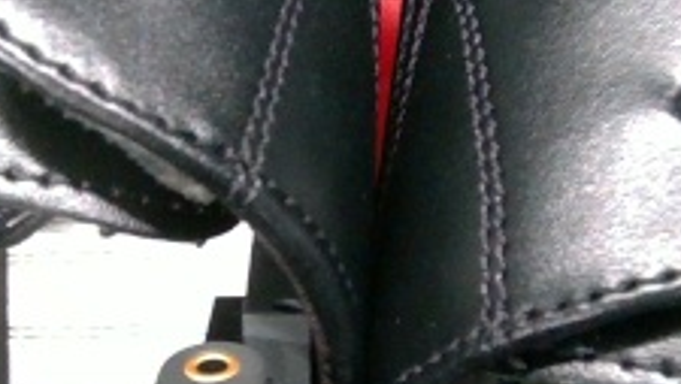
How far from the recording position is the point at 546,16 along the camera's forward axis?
78 mm

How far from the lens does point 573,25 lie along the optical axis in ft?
0.249

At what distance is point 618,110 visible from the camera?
0.234 feet

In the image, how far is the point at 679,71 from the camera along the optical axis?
71mm

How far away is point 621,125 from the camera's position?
0.071 meters

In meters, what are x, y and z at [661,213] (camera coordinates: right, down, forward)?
(0.031, 0.002, 0.066)

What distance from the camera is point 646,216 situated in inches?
2.62

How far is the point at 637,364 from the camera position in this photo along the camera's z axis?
0.066 metres

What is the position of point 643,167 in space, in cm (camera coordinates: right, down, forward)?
(3.1, -0.2, 6.8)

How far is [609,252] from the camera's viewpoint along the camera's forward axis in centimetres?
6.6

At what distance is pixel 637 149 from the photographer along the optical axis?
6.9 centimetres

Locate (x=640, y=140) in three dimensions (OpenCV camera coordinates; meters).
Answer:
(0.031, -0.005, 0.070)
